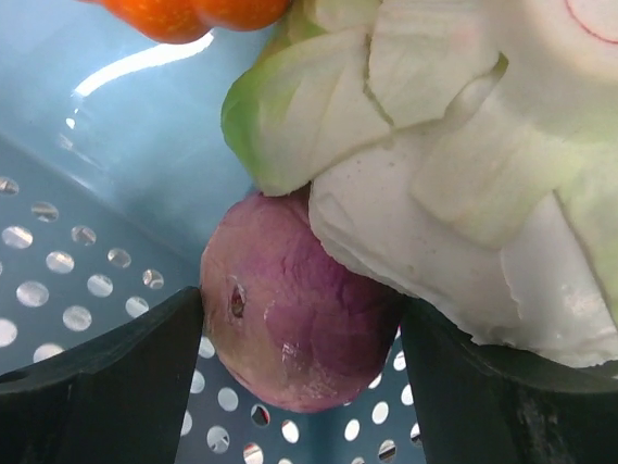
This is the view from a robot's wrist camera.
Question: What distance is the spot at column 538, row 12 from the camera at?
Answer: 0.062 m.

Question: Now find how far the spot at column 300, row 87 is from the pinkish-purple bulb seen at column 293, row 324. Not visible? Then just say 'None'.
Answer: 0.064 m.

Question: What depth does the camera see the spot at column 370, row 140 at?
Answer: 0.086 m.

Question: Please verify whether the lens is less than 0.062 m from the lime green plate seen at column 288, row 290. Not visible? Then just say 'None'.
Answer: None

